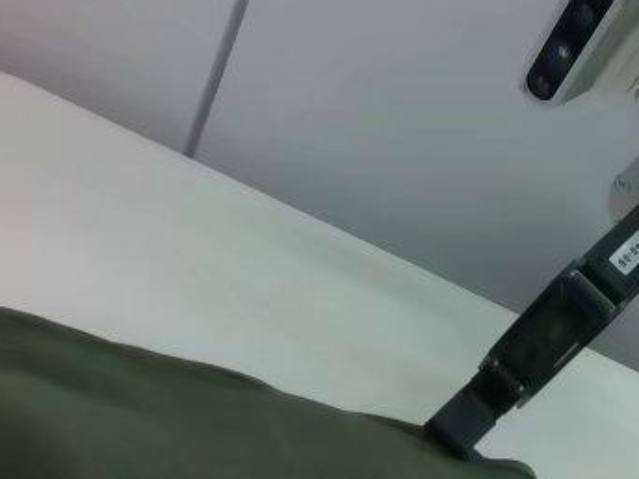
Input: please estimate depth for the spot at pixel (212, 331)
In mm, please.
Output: 544 millimetres
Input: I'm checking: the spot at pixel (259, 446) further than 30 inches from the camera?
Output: No
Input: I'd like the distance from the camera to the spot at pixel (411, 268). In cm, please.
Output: 75.6 centimetres
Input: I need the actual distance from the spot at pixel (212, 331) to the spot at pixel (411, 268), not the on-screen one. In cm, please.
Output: 24.2 centimetres
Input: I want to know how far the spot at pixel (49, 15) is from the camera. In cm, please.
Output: 83.9 centimetres
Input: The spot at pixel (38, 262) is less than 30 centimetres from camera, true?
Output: No
